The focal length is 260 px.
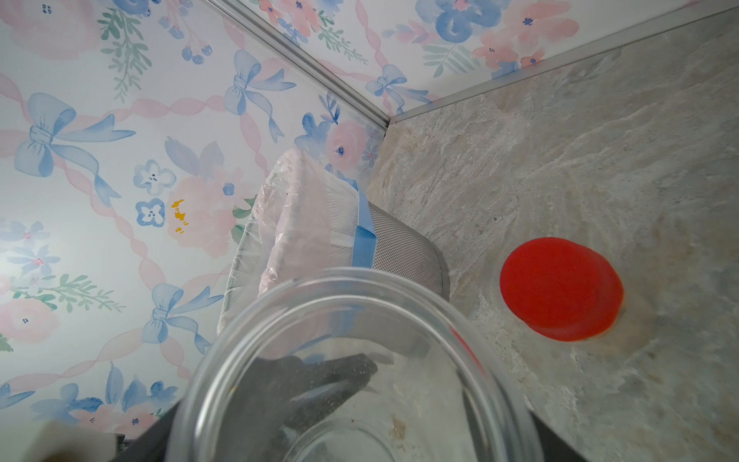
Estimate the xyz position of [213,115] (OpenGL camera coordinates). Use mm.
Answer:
(-331, 256, -614)

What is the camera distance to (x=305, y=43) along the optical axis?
2.088 feet

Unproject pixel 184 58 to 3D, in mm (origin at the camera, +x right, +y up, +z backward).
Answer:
(-375, 359, -576)

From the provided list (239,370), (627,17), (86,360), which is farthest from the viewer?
(86,360)

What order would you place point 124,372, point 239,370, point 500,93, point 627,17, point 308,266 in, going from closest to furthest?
point 239,370 → point 308,266 → point 627,17 → point 500,93 → point 124,372

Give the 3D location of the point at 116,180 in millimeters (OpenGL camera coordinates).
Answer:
(-493, 99, -539)

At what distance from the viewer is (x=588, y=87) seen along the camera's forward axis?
33.7 cm

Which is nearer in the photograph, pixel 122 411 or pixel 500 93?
pixel 500 93

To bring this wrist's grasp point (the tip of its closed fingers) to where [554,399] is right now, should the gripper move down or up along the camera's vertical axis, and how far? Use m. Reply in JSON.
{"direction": "down", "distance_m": 0.110}

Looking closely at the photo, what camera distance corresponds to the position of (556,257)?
192 mm

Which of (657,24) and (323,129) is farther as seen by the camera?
(323,129)

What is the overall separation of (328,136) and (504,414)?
75.4cm

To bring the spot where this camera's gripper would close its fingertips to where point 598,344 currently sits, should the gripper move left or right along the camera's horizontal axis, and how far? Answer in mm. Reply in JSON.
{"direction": "right", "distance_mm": 239}

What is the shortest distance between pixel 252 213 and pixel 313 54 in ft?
1.450

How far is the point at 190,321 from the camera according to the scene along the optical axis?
25.46 inches

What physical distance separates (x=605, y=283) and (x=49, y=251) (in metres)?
0.835

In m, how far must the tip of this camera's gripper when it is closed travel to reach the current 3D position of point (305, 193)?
0.198

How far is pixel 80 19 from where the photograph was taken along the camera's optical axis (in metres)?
0.491

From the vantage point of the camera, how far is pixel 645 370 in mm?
223

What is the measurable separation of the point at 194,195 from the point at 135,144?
0.142 m

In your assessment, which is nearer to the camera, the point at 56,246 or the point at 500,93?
the point at 500,93

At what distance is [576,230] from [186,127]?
0.735 meters

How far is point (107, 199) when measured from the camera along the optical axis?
0.536 meters

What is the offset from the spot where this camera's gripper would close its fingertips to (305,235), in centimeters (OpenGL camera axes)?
(-4.8, 4.7, -16.0)

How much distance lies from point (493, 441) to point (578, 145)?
38.2 cm

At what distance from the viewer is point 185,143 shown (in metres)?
0.591

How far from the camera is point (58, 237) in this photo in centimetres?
50.9
